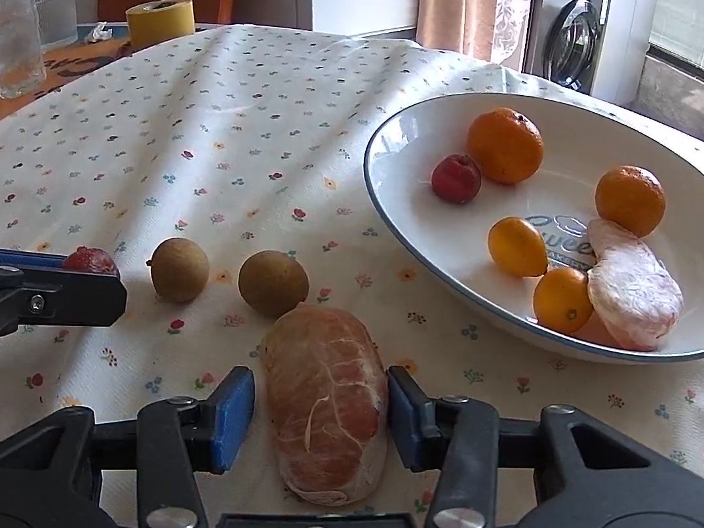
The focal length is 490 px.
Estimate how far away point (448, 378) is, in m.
0.173
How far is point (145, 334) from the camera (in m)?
0.190
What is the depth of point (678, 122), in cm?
207.0
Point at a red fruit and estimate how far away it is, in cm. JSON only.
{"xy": [453, 179], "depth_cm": 23.9}
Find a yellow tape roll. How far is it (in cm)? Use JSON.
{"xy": [166, 20], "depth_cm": 48.8}
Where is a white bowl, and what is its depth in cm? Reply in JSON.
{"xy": [701, 241], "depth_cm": 19.9}
